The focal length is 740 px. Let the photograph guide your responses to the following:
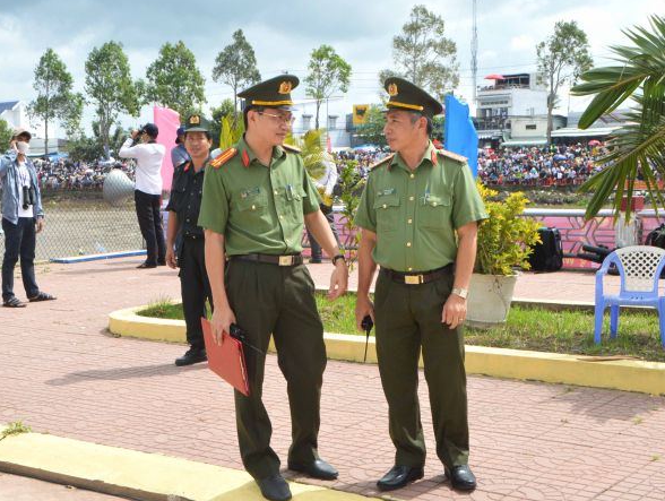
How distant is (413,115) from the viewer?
353 cm

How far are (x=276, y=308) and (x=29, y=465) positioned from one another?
174cm

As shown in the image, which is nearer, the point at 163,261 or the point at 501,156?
the point at 163,261

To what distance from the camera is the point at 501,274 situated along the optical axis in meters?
6.73

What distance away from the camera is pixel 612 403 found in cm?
494

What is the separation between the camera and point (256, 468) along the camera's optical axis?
3.52 meters

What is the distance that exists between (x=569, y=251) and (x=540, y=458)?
8.72 metres

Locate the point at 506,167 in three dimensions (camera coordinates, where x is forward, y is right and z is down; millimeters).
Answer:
(47899, 11318, -5382)

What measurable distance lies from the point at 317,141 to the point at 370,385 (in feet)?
18.4

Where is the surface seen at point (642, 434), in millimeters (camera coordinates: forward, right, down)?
(4284, 1811, 1075)

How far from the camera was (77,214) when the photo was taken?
35.7 metres

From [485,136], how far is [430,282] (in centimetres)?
7565

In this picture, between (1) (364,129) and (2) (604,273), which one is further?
(1) (364,129)

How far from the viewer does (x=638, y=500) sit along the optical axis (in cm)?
337

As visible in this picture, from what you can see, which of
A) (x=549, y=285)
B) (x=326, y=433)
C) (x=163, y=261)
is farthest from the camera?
(x=163, y=261)

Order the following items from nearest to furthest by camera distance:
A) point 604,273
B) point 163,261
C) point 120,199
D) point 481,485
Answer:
point 481,485
point 604,273
point 163,261
point 120,199

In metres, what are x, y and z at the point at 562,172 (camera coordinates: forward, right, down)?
(42.49, 13.31, -4.51)

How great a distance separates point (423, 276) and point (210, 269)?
102 centimetres

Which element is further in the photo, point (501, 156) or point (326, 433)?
point (501, 156)

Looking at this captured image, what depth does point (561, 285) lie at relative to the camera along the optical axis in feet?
33.5

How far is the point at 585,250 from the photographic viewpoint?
36.9ft

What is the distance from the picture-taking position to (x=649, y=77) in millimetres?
5913

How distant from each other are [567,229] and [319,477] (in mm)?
9294
